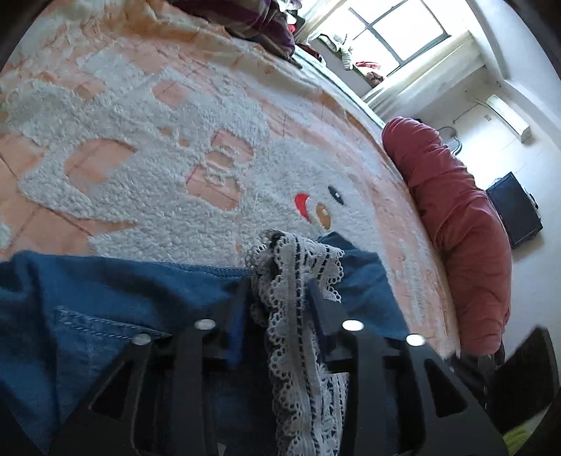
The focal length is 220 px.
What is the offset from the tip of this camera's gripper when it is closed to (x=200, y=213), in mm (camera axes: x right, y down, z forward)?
(-54, -48, 12)

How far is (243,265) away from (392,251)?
0.287 metres

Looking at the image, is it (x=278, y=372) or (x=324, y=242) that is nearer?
(x=278, y=372)

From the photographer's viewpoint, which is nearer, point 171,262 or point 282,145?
point 171,262

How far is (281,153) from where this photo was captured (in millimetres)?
245

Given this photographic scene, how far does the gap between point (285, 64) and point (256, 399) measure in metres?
0.742

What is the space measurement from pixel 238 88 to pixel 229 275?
28.1 centimetres

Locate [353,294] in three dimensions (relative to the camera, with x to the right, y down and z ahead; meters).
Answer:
(0.065, 0.054, 0.174)

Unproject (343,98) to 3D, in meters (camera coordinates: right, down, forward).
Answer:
(0.302, -0.615, 0.828)

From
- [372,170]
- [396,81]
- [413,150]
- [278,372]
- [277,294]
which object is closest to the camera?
[278,372]

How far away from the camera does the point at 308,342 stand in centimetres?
8.7

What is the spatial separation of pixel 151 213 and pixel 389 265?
31.1cm

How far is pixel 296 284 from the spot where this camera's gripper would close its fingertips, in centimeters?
3.0

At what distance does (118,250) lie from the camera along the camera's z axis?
0.094 m

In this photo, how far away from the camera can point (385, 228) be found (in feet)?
1.159

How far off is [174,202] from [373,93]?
299.2 cm

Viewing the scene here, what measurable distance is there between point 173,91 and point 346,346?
0.263m

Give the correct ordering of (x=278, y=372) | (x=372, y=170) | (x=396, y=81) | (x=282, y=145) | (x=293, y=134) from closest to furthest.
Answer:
(x=278, y=372) → (x=282, y=145) → (x=293, y=134) → (x=372, y=170) → (x=396, y=81)

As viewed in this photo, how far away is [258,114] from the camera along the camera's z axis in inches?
10.26

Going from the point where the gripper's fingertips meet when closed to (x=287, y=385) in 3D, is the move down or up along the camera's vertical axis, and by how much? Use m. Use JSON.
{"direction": "down", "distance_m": 0.033}

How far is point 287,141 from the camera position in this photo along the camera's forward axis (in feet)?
0.887

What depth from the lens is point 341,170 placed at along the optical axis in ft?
1.108

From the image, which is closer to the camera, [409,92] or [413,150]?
[413,150]

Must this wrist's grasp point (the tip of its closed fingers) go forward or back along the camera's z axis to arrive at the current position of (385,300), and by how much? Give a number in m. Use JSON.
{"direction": "forward", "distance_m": 0.061}

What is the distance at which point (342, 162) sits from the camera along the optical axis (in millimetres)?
361

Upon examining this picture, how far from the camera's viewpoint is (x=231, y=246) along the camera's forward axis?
14.6 cm

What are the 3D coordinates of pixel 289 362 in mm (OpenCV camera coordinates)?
(5, 58, 83)
